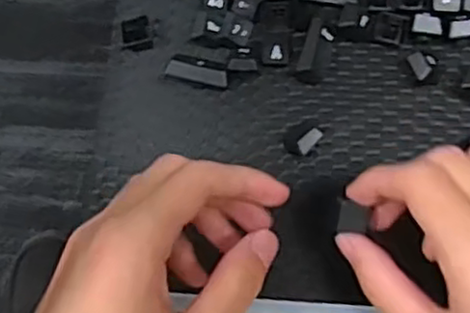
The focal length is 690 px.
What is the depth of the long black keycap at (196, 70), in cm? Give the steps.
Edge pixels: (165, 66), (228, 81)
Physical size ~ 3.6 cm
Apparent size = sqrt((228 - 165)**2 + (81 - 66)**2) = 65 px
Depth = focal length * physical size / apparent size = 690 * 3.6 / 65 = 38.2 cm
